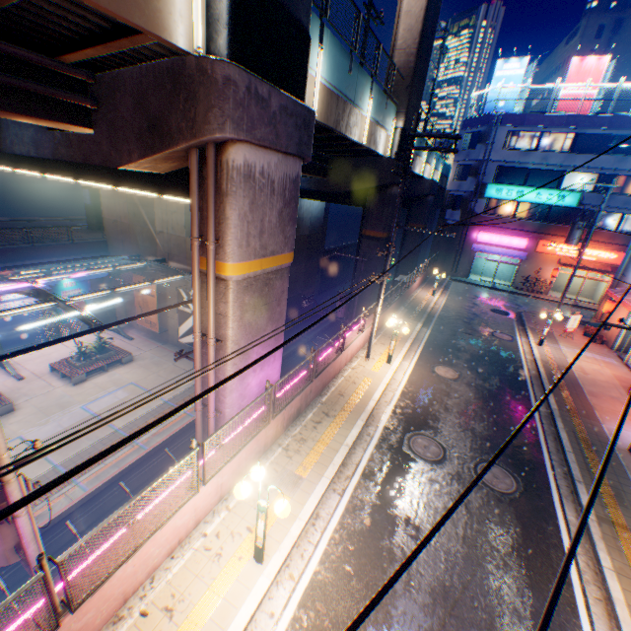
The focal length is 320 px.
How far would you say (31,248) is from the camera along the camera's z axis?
71.1 feet

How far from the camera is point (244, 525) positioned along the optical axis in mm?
7039

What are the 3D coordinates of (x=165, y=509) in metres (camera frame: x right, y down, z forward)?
(-2.73, 3.52, 5.73)

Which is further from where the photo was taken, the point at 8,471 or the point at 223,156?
the point at 223,156

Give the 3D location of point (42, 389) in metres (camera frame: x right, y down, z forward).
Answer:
(-16.48, 4.50, 19.08)

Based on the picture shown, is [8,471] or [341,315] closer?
[8,471]

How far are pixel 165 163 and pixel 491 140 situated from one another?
33275 mm

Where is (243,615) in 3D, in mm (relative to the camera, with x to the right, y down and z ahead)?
(-1284, 5319, 5590)

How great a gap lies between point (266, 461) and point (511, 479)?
731 centimetres

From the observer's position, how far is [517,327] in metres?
22.3

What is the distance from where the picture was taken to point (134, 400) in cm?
1916

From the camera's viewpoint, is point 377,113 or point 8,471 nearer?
point 8,471

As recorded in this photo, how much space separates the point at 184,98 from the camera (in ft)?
21.6

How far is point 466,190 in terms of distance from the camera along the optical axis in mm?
32844

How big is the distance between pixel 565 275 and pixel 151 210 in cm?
3998

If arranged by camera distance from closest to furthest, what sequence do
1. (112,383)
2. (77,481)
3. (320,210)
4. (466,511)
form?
(466,511) → (77,481) → (112,383) → (320,210)

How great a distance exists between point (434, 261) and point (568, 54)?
60678 millimetres

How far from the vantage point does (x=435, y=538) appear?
7508mm

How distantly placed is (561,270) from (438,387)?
29.8m

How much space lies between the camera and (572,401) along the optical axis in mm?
13586

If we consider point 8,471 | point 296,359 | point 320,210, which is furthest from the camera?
point 320,210

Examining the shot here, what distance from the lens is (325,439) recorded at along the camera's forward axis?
9797 millimetres

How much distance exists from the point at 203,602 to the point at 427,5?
2432 centimetres
